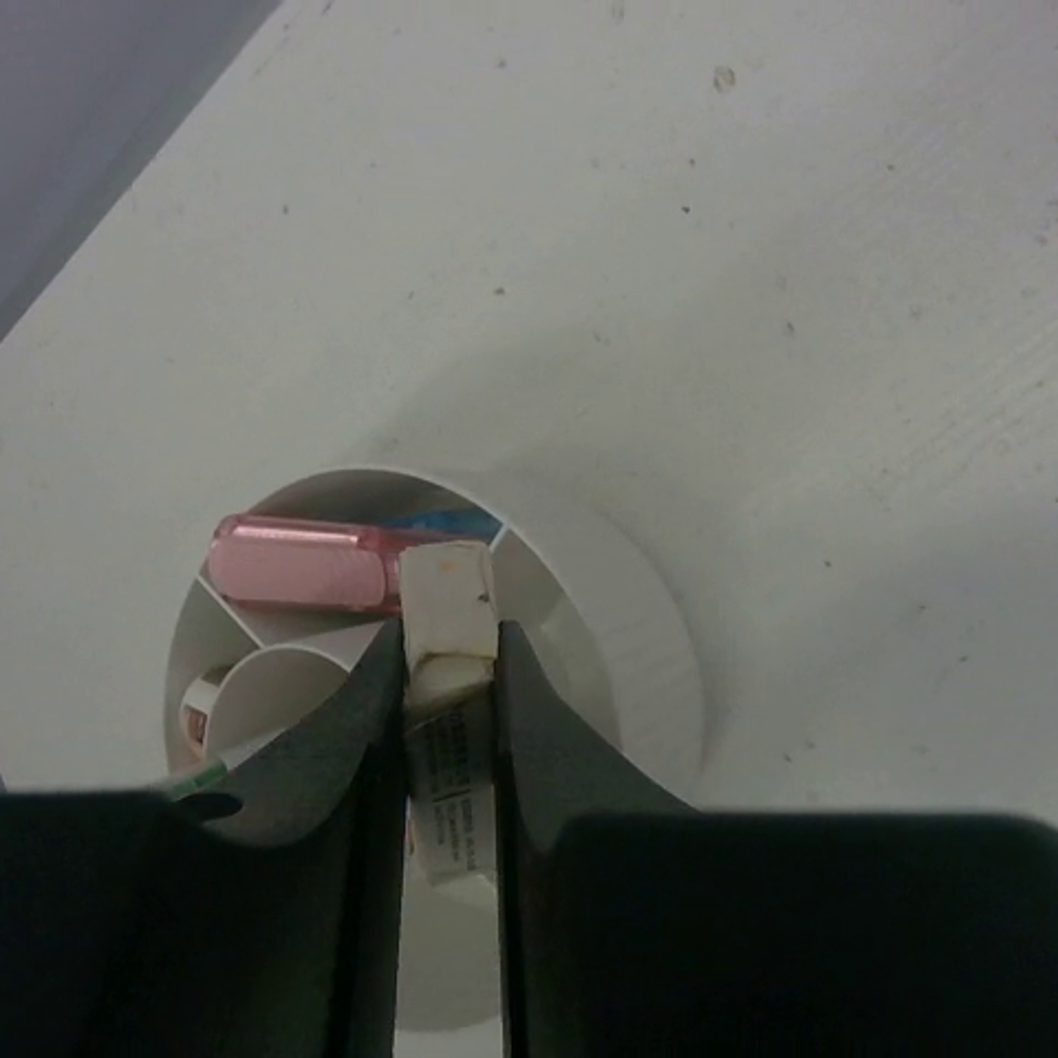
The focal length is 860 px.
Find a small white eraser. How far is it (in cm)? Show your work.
Position in the image: (444, 578)
Edge pixels: (406, 633), (496, 630)
Span in pixels = √((496 - 406)² + (633 - 630)²) = 90 px
Real span ≈ 1.3 cm
Distance from the camera = focal length · real span / span in pixels = 860 · 1.3 / 90 = 12.4 cm
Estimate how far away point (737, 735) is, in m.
0.271
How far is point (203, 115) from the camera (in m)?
0.376
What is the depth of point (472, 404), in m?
0.314
